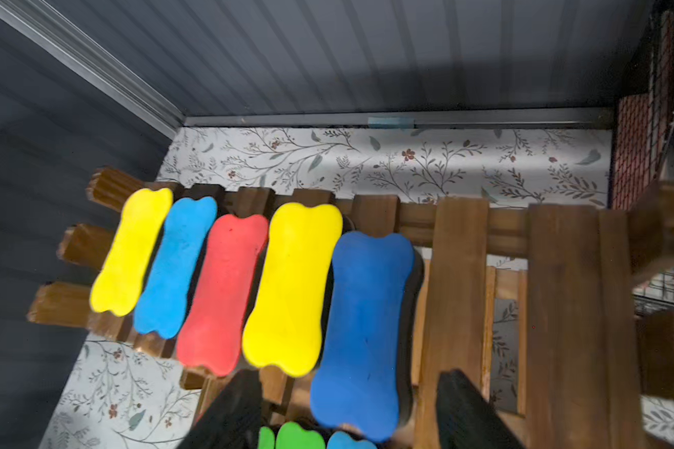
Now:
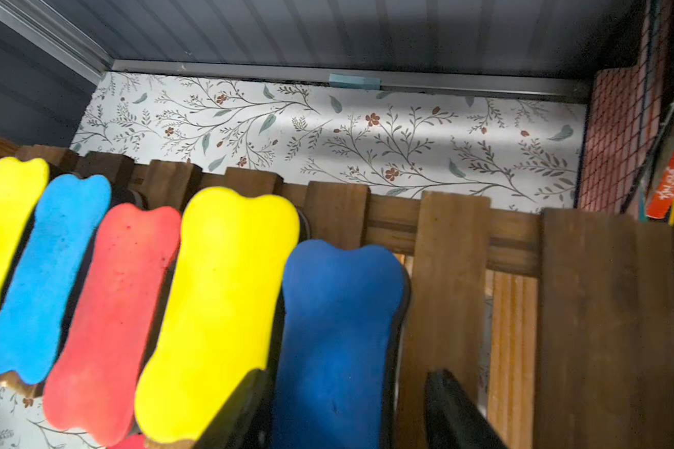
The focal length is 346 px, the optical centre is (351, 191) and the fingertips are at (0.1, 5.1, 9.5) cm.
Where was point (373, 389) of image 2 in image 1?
[393, 328]
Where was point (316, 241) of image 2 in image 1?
[354, 232]
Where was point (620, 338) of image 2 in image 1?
[587, 293]
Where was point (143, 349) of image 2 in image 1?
[244, 309]
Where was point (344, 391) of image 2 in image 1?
[373, 330]
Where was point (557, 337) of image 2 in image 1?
[541, 295]
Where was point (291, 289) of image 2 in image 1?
[338, 264]
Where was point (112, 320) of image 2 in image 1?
[222, 291]
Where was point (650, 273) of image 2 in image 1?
[608, 248]
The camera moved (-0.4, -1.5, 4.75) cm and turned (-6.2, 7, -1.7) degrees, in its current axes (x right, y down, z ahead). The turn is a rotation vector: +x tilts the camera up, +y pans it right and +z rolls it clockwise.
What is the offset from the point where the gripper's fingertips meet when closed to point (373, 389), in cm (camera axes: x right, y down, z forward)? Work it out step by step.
In image 1: (393, 328)
Lens distortion: small
Corrected for the turn = (393, 328) rotated by (6.2, -7, 1.7) degrees = (346, 286)
Parallax in y = 286 - 389 = -103 px
Pixels from centre = 286 - 191 = 95 px
Depth = (focal length * move down - pixels from centre * move ahead) / parallax = (346 * (-1.5) - 95 * 4.75) / (-103) = (-519 - 451.25) / (-103) = -970.25 / (-103) = 9.4 cm
Right of the camera ≈ 0.6 cm
Down from the camera ≈ 5.1 cm
From the fingertips = (right, down, depth) - fingertips = (0.6, 5.1, 9.4) - (0.1, 5.1, 9.5) = (0.5, 0.0, -0.1) cm
Between the fingers? yes
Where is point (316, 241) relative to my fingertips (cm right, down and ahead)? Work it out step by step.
In image 1: (354, 232)
Lens distortion: small
Corrected for the turn = (354, 232) rotated by (6.2, -7, 1.7) degrees = (311, 194)
Parallax in y = 194 - 241 = -47 px
Pixels from centre = 194 - 191 = 3 px
Depth = (focal length * move down - pixels from centre * move ahead) / parallax = (346 * (-1.5) - 3 * 4.75) / (-47) = (-519 - 14.25) / (-47) = -533.25 / (-47) = 11.3 cm
Right of the camera = (x - centre x) * depth / focal length = (316 - 351) * 11.3 / 346 = -1.1 cm
Down from the camera = (y - centre y) * depth / focal length = (241 - 191) * 11.3 / 346 = 1.6 cm
From the fingertips = (right, down, depth) - fingertips = (-1.1, 1.6, 11.3) - (0.1, 5.1, 9.5) = (-1.2, -3.5, 1.8) cm
Between the fingers? no
